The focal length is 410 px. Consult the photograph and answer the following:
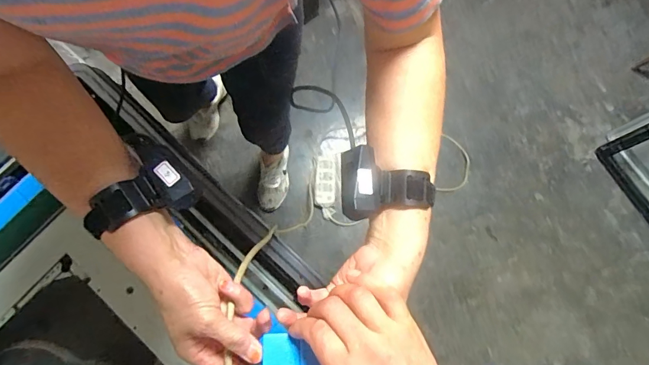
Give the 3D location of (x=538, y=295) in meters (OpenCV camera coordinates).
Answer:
(0.740, 0.389, 1.404)

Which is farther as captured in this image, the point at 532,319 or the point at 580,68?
the point at 580,68

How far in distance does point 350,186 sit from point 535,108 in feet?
4.56

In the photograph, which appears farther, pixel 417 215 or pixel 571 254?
pixel 571 254

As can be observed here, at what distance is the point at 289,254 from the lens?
68.5 centimetres

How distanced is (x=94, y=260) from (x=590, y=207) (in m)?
1.53

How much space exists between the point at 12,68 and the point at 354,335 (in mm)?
370

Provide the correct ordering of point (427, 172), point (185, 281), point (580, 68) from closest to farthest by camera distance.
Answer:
1. point (185, 281)
2. point (427, 172)
3. point (580, 68)

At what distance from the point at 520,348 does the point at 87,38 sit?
149.4 cm

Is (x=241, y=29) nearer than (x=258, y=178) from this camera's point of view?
Yes

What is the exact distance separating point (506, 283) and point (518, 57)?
0.84m

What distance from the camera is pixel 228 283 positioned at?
39.6 cm

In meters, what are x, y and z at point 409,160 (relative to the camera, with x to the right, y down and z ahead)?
(0.084, -0.022, 0.402)

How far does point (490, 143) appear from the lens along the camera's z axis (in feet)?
4.94

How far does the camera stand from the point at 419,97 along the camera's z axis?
16.04 inches

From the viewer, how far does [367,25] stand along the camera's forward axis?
17.28 inches

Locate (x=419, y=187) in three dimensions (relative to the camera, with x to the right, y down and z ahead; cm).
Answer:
(9.2, 0.5, 39.2)

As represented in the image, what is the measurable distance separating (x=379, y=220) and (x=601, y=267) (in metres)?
1.39

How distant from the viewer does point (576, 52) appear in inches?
60.75

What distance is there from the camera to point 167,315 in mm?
355

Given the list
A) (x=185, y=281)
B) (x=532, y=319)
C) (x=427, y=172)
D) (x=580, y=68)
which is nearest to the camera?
(x=185, y=281)

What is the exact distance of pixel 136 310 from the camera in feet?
2.22

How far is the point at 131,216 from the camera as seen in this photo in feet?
1.22
